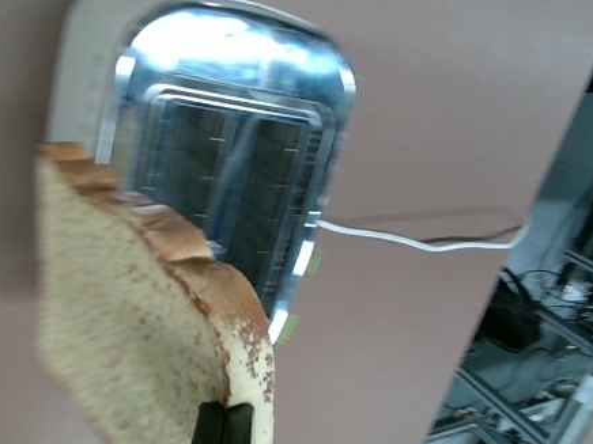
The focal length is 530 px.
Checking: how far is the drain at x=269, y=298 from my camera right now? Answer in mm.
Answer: not in this picture
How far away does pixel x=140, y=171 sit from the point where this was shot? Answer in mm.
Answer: 280 mm
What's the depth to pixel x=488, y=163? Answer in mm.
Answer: 705 mm
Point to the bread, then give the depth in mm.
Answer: x=138, y=319, 175 mm
